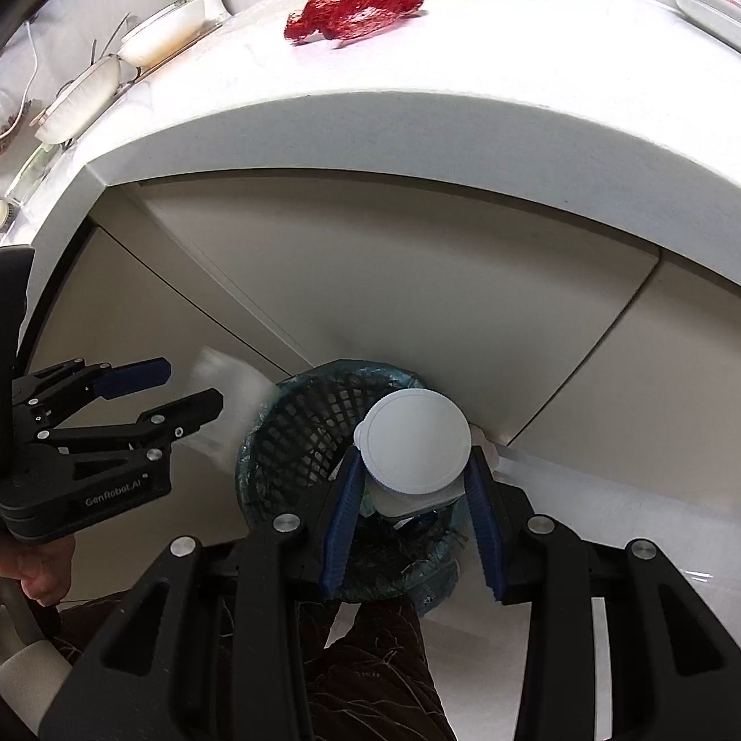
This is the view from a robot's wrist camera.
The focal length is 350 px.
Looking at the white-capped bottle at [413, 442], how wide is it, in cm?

4 centimetres wide.

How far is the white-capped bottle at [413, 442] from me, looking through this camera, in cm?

It's 11 centimetres away.

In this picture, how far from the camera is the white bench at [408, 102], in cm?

8 centimetres or so.

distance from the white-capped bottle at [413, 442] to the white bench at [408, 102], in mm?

That's roughly 107 millimetres.

